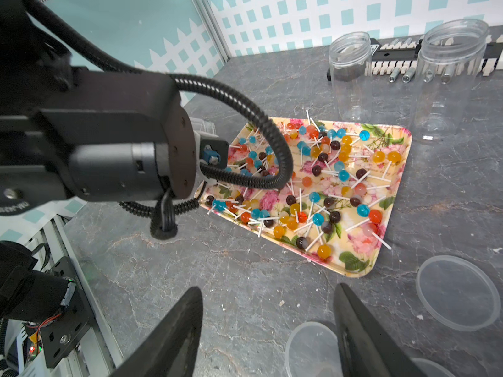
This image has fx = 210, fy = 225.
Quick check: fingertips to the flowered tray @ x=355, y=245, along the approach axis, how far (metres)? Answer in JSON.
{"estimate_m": 0.125}
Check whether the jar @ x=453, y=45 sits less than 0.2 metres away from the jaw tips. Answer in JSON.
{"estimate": false}
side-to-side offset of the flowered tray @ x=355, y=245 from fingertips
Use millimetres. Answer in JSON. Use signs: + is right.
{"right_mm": 102}
